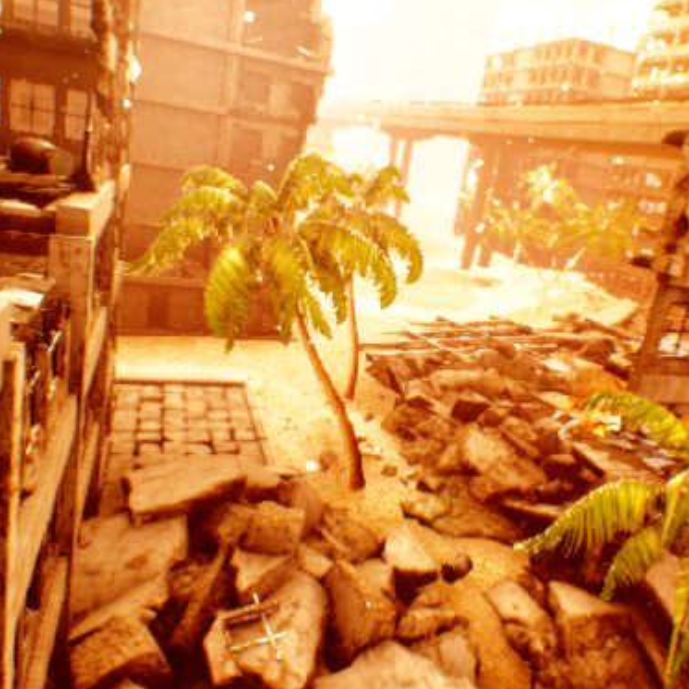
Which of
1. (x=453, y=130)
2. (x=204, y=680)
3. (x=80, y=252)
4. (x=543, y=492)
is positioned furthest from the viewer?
(x=453, y=130)

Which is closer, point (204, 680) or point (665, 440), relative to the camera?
point (665, 440)

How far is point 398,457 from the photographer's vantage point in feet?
74.5

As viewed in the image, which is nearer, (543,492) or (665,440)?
(665,440)

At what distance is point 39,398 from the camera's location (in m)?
8.08

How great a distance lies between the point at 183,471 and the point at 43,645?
7.23 metres

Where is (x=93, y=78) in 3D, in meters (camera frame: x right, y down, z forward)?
(-7.20, -7.75, 17.17)

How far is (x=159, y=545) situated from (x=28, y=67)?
1335 cm

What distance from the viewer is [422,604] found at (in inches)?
607

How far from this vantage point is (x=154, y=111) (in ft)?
98.1

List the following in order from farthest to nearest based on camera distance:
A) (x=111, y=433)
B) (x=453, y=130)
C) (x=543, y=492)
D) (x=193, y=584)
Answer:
(x=453, y=130) > (x=111, y=433) > (x=543, y=492) > (x=193, y=584)

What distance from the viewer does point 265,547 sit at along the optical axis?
550 inches

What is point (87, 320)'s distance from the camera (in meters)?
9.81

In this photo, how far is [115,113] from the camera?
13.2 m

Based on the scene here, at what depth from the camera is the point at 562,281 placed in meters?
70.1

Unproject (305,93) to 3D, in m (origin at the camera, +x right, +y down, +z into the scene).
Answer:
(-2.29, -15.50, 35.39)

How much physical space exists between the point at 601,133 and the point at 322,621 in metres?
48.9

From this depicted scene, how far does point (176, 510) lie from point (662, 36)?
7455cm

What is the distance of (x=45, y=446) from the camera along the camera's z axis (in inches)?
328

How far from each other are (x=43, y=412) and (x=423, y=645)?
10.3 m

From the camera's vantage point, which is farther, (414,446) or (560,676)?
(414,446)

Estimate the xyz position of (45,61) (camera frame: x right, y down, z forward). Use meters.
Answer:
(-8.28, -7.94, 16.63)

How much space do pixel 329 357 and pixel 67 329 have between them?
2538 centimetres
